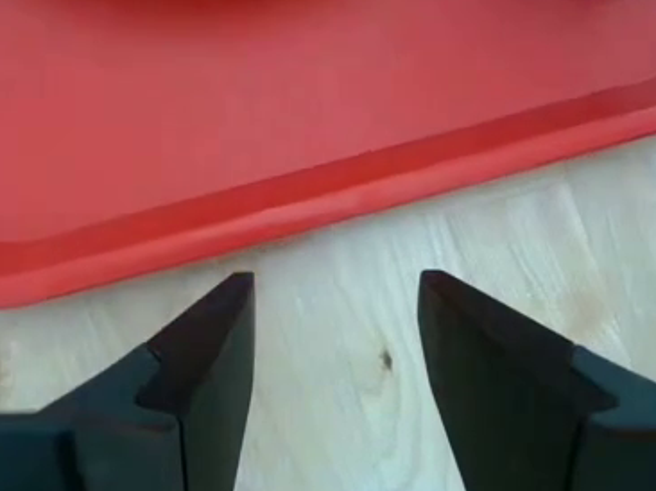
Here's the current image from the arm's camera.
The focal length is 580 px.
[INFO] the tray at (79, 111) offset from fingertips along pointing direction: 9.7 centimeters
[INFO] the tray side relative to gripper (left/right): left
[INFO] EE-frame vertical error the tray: 1.3 centimeters up
